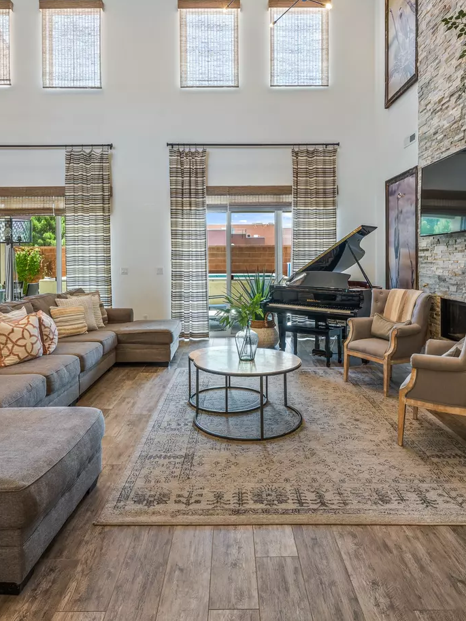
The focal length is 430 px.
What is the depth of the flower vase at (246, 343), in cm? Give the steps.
Edge pixels: (246, 326), (246, 361)
Physical span ≈ 29.1 cm
Apparent span = 361 − 326 = 35 px
Depth = focal length × physical span / apparent span = 430 × 29.1 / 35 = 357.5 cm
